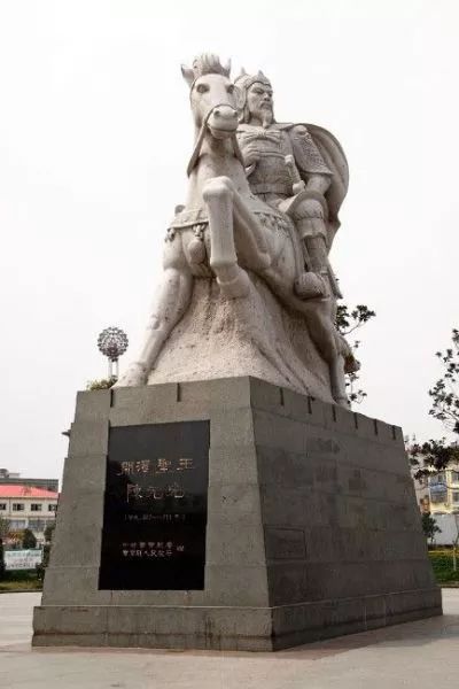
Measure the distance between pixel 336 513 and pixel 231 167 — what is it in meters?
3.81

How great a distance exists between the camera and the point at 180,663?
6.04 m

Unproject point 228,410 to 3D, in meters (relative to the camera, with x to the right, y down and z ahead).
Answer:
(-0.01, 0.59, 7.52)

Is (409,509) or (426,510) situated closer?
(409,509)

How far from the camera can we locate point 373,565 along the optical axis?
8961 mm

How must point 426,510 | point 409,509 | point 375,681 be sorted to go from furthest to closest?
1. point 426,510
2. point 409,509
3. point 375,681

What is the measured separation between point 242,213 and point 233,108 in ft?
3.98

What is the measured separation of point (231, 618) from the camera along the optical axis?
668 cm

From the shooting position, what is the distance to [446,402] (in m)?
23.8

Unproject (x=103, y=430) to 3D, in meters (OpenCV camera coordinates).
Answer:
(-1.20, 0.82, 8.01)

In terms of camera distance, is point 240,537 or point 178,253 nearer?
point 240,537

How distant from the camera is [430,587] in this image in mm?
10328

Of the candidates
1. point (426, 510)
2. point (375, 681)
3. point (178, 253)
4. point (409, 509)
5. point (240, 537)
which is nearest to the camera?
point (375, 681)

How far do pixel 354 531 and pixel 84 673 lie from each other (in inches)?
150

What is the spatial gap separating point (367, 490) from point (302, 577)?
2.18 metres

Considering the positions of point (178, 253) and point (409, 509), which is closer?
point (178, 253)

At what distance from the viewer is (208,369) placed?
8.19 metres

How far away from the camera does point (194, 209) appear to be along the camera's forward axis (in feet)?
28.9

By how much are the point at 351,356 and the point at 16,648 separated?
5.67 metres

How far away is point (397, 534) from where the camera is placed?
984cm

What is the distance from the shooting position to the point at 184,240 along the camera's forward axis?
8.73m

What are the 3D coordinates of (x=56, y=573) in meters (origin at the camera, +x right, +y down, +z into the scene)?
(-1.56, 2.07, 7.57)

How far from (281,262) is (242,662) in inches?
178
